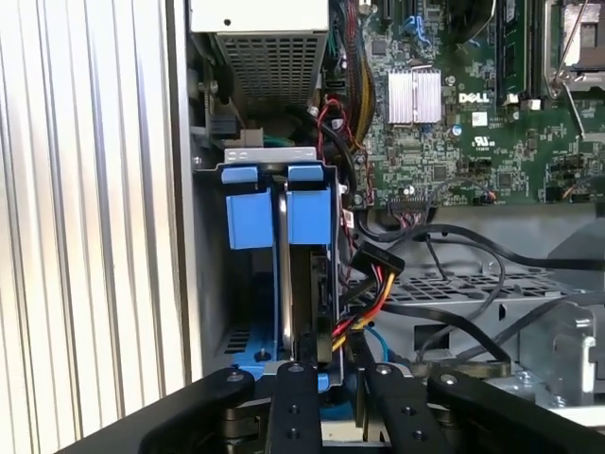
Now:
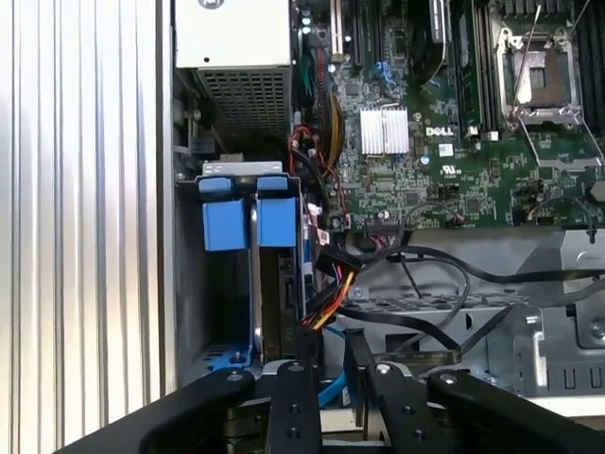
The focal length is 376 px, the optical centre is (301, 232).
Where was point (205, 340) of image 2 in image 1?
[223, 330]
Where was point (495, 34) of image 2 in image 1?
out of view
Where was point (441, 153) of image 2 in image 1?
[475, 123]
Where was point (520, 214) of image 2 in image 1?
[555, 191]
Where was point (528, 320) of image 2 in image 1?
[578, 323]
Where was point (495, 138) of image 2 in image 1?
[537, 107]
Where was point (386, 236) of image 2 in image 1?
[411, 214]
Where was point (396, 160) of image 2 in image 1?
[425, 130]
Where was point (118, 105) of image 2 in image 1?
[115, 63]
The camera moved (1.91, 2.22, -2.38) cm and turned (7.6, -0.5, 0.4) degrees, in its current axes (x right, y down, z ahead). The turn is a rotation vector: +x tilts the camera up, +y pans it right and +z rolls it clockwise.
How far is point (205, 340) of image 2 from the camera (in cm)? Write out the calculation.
Same point in image 1: (223, 330)
Lens distortion: small
Without the rotation = (223, 330) rotated by (-7.6, 0.5, -0.4) degrees = (224, 386)
Shift in y = 386 - 340 = 46 px
Pixels from centre = 386 - 232 = 154 px
Depth = (focal length * move down - pixels from centre * move ahead) / shift = (376 * 2.22 - 154 * (-2.38)) / 46 = (834.72 - (-366.52)) / 46 = 1201.24 / 46 = 26.1 cm
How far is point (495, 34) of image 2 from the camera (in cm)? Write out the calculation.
Same point in image 1: out of view, so can't triangulate
Estimated depth: about 35.9 cm
